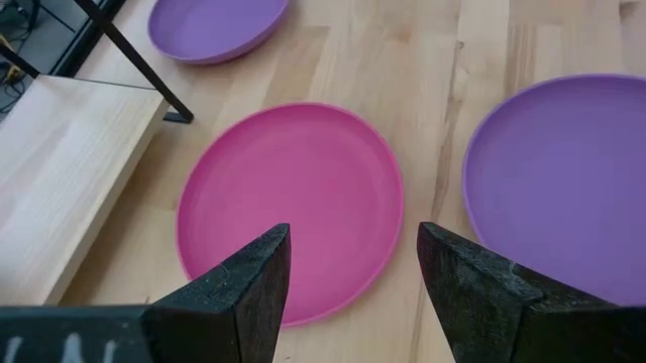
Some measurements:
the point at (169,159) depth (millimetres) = 342
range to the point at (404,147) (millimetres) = 290
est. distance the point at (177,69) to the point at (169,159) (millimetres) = 131
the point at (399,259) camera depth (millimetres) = 251
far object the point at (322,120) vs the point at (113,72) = point at (113,72)
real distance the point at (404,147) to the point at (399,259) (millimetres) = 100
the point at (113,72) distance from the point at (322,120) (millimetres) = 311
